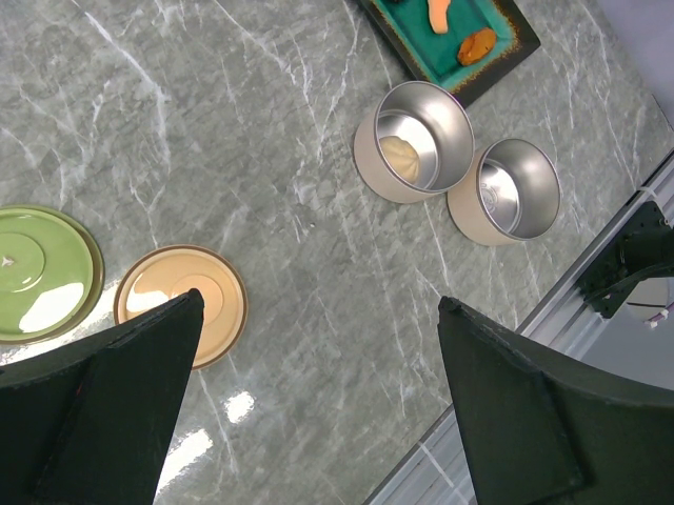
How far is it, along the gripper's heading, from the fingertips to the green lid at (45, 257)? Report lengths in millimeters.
127mm along the approach axis.
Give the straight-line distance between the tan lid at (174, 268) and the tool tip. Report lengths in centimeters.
Looks like 25.9cm.
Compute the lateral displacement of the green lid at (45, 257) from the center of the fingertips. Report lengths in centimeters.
From here, 23.3cm left.
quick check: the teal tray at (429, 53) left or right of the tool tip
Right, as far as I can tell.
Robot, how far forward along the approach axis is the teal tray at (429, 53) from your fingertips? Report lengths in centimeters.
Around 41.7cm to go.
